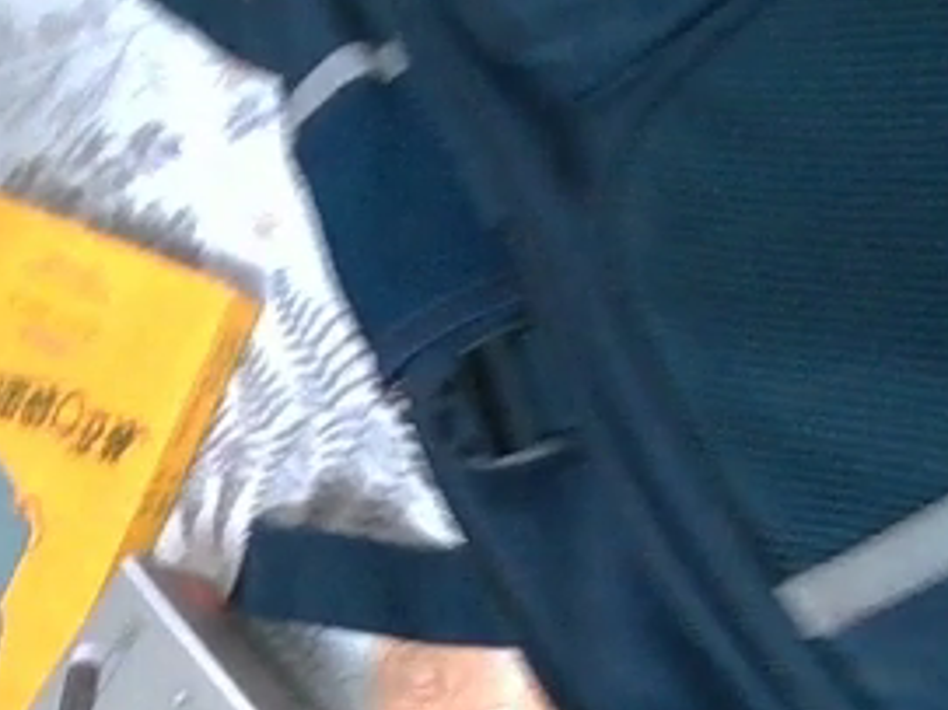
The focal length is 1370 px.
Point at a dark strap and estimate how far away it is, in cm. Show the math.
Pixel: (316, 578)
Edge pixels: (370, 632), (381, 542)
Size in the image = √((381 - 370)² + (632 - 542)²) = 91 px
Actual size ≈ 2.3 cm
Distance from the camera = focal length × actual size / size in the image = 1370 × 2.3 / 91 = 34.6 cm
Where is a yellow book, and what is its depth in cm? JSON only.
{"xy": [68, 358], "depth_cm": 44.5}
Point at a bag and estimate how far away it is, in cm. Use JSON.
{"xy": [820, 47], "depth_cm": 22.8}
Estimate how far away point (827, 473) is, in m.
0.211
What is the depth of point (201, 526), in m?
0.406
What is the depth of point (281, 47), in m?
0.357
